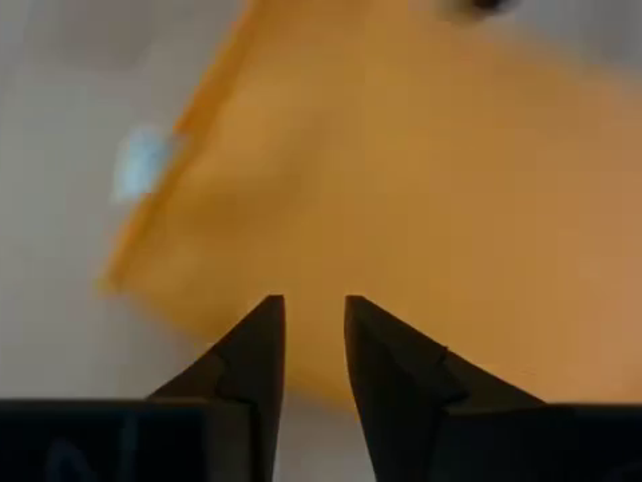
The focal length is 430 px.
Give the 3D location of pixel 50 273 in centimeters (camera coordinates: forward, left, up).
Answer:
(13.2, 8.8, -1.1)

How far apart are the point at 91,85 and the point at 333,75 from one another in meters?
0.088

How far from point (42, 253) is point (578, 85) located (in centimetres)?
21.0

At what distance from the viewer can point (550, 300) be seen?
0.159 meters

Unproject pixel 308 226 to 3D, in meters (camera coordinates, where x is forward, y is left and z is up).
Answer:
(0.149, 0.005, 0.005)

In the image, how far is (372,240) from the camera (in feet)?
0.498

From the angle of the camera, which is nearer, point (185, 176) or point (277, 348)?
point (277, 348)

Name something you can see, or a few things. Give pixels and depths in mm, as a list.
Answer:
- small pale tag (138, 164): 145 mm

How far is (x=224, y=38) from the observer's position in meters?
0.161

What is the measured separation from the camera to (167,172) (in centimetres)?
14.6

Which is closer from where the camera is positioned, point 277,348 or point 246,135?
point 277,348

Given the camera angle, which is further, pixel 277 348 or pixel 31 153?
pixel 31 153

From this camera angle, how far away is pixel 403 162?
16.0 centimetres

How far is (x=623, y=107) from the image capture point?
0.183 metres

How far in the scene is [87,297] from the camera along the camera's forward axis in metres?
0.133

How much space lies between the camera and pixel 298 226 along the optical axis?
0.149m

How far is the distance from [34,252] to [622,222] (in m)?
0.209

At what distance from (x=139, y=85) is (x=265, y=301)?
10.3 cm
